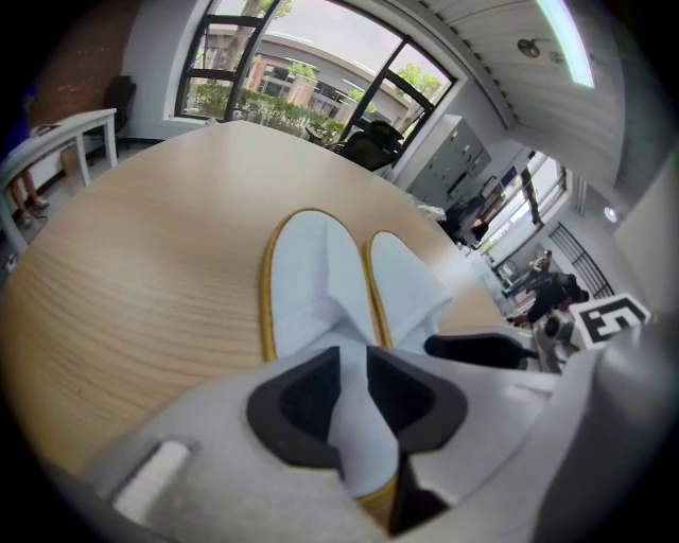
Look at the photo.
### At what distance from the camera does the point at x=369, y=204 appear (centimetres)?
36.9 cm

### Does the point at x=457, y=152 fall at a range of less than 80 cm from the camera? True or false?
False

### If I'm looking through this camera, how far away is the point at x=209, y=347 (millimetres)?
74 mm

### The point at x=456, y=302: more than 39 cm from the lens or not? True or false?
False

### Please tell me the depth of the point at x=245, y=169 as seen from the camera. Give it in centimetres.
21.6 cm

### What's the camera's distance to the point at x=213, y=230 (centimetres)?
12.4 cm

